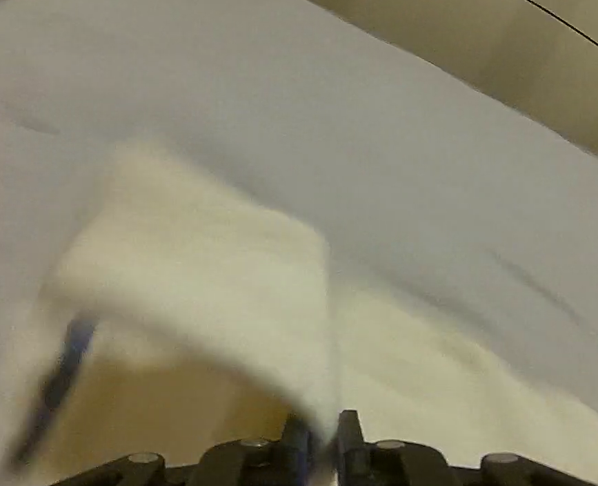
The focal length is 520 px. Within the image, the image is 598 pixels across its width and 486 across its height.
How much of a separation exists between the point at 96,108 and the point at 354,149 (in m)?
0.266

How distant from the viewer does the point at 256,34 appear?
62.1cm

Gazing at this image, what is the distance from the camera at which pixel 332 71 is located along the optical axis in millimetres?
638

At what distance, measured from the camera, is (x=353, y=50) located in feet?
2.348

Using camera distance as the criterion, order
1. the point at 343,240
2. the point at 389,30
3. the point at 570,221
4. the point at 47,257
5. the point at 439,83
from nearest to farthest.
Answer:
the point at 47,257
the point at 343,240
the point at 570,221
the point at 439,83
the point at 389,30

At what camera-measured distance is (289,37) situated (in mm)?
654

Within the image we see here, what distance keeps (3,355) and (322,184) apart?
313mm

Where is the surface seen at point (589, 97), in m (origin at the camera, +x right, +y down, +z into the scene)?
(1.081, -0.586, 1.684)

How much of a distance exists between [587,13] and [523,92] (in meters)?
0.405

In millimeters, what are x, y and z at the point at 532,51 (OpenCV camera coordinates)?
(815, -714, 1633)

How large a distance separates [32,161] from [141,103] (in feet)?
0.398

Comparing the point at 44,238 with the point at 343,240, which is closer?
the point at 44,238

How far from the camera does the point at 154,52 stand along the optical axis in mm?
500

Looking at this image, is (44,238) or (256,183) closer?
(44,238)

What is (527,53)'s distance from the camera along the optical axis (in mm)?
1639

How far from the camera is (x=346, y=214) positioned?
0.467 metres

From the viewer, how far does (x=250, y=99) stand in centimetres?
51.3
